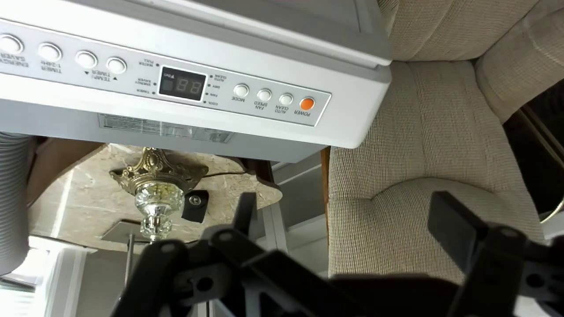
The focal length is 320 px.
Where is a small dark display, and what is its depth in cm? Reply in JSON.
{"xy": [183, 82], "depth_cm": 30.9}
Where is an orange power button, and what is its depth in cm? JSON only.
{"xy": [308, 102], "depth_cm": 36.1}
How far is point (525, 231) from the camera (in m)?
0.78
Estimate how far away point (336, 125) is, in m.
0.40
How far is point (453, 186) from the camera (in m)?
0.79
